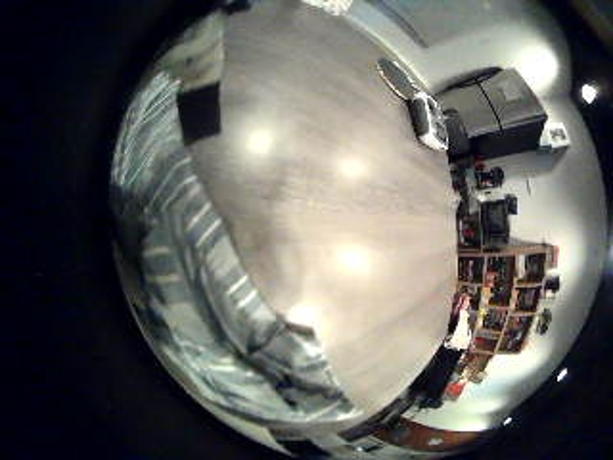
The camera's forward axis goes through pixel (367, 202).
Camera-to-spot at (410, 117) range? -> 0.346 m
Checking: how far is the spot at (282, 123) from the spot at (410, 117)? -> 0.334 m
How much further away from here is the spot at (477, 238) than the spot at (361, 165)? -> 1.369 m
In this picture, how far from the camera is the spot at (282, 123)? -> 0.129 m
